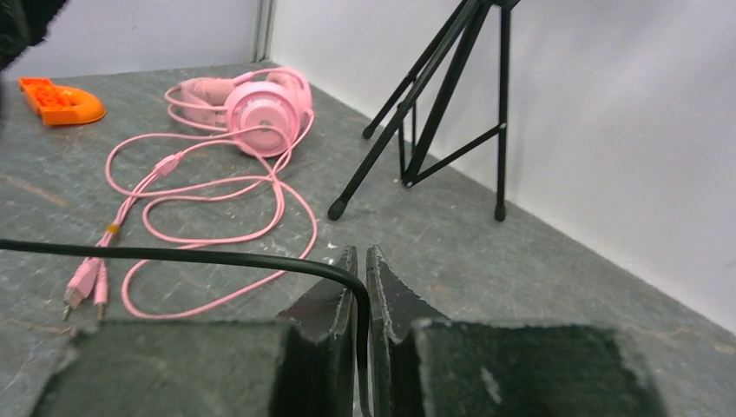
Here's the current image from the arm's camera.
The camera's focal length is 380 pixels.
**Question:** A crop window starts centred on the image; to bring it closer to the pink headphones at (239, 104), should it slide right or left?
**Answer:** left

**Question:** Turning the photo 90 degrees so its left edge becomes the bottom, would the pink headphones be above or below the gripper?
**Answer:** below

